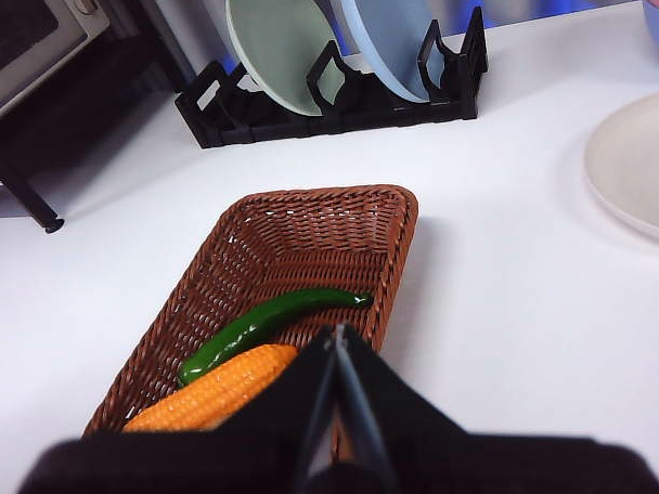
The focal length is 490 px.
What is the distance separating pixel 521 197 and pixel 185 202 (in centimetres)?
41.0

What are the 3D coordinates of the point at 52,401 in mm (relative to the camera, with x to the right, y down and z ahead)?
(-258, 144, 463)

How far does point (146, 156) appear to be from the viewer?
768 millimetres

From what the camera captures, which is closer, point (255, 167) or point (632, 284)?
point (632, 284)

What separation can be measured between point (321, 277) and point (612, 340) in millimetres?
234

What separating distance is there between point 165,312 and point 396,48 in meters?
0.395

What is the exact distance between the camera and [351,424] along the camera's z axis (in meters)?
0.104

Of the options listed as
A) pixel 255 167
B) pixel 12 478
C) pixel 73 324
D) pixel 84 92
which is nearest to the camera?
pixel 12 478

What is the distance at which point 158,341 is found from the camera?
15.33 inches

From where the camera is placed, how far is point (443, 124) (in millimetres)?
579

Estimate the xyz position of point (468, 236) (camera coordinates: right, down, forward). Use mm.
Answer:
(126, -9, 442)

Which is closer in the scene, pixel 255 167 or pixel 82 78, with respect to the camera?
pixel 255 167

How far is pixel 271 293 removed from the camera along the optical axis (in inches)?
17.83

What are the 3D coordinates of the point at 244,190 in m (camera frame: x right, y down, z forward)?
(-0.107, -0.072, 0.616)

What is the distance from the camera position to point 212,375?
346mm

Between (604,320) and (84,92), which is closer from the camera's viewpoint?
(604,320)

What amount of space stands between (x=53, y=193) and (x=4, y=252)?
0.416 ft

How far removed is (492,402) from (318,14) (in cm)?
54.9

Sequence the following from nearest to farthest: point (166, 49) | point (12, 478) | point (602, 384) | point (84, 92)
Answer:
point (602, 384)
point (12, 478)
point (84, 92)
point (166, 49)

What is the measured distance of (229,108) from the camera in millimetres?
698

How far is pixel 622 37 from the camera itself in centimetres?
58.1

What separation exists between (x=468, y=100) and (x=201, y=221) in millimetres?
345

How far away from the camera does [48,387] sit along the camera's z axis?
0.479m
